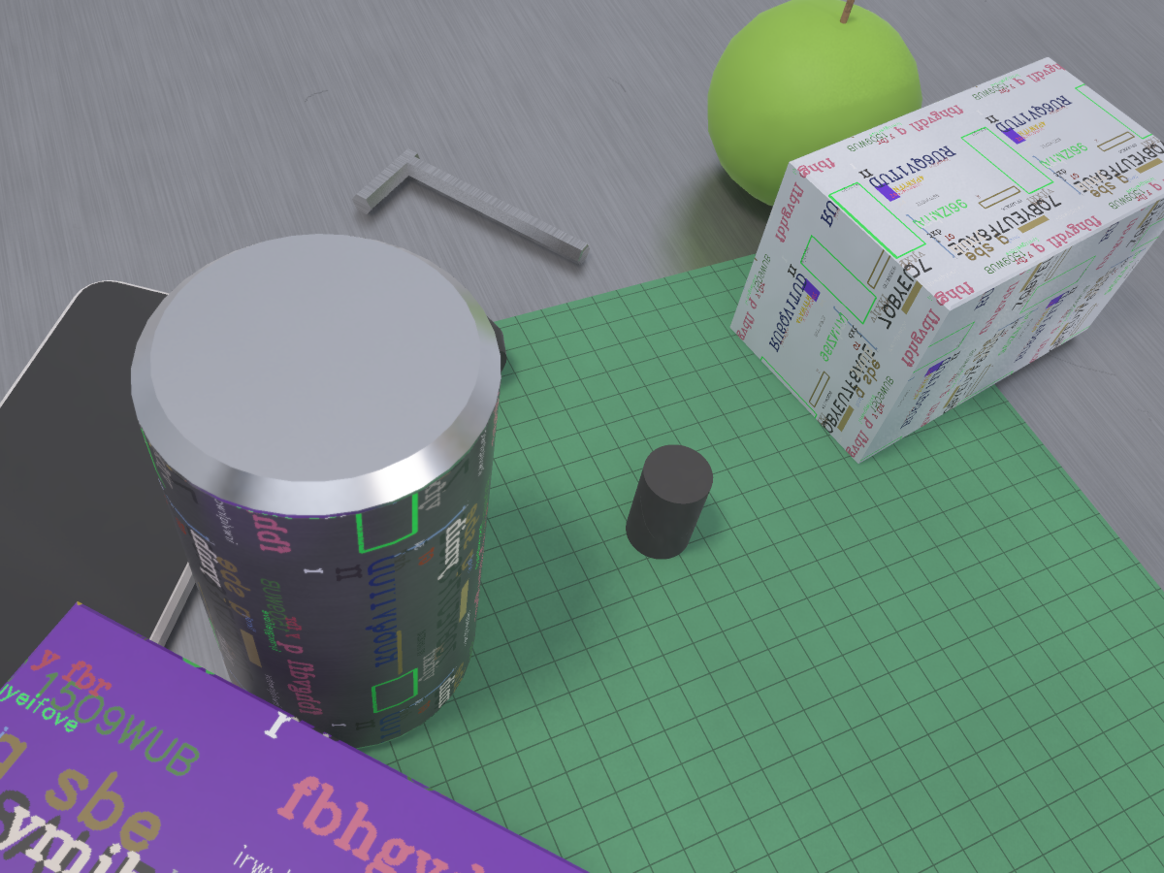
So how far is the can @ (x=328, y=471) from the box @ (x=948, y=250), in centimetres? Measured in 3D, the distance from the can @ (x=328, y=471) to the box @ (x=948, y=250) is 19.8 cm.
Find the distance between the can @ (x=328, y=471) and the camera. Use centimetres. From the lens, the can @ (x=328, y=471) is about 17.8 cm away.
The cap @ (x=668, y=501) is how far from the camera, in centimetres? The cap @ (x=668, y=501) is at a depth of 29.2 cm.
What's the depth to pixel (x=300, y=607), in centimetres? The z-distance from the camera to pixel (x=300, y=607) is 20.5 cm.
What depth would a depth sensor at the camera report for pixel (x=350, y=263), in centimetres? From where the picture was taken, pixel (x=350, y=263) is about 20.6 cm away.
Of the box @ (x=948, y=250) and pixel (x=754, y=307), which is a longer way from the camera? Comparing the box @ (x=948, y=250) with pixel (x=754, y=307), the object at greater depth is pixel (x=754, y=307).
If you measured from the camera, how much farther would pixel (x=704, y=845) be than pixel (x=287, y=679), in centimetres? Relative to pixel (x=287, y=679), pixel (x=704, y=845) is further back by 3.5 cm.
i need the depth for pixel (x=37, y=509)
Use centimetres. Relative to the camera, pixel (x=37, y=509) sits at a depth of 29.5 cm.
